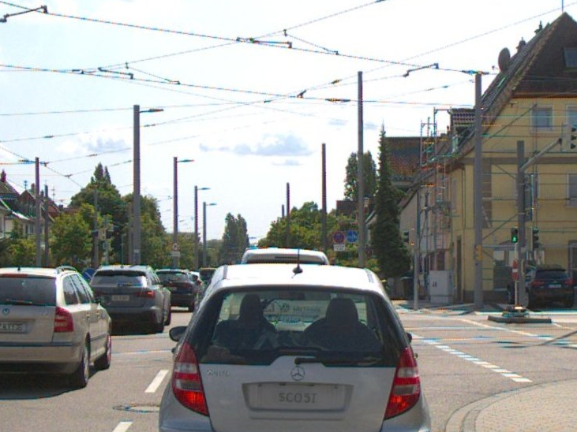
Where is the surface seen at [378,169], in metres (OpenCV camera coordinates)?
(5.54, -2.70, 78.26)

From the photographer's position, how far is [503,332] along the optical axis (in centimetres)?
3002

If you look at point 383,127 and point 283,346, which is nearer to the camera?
point 283,346

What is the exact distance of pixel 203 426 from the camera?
7516mm

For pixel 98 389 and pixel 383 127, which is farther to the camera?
pixel 383 127

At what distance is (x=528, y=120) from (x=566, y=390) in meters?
41.5

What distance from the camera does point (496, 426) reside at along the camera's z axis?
512 inches

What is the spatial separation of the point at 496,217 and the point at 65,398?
43.8 meters

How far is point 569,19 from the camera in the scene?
59462 millimetres

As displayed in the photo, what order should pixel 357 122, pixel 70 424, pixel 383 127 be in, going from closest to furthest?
pixel 70 424 → pixel 357 122 → pixel 383 127

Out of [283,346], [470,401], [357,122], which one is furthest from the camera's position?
[357,122]

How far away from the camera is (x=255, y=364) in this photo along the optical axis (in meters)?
7.57

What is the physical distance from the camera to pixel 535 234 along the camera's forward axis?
5702 cm

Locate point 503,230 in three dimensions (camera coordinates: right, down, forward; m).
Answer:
(9.67, 0.62, 57.01)

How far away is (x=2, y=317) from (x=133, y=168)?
44.9 metres

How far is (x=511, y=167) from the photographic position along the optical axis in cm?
5712

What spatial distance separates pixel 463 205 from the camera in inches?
2254

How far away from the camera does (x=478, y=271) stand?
5178 centimetres

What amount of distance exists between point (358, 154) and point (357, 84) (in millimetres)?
3315

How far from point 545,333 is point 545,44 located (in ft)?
102

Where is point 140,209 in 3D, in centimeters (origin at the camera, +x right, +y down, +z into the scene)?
(-689, -31, 5963)

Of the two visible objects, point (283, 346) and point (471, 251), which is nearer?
point (283, 346)

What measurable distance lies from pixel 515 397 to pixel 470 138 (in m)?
46.0
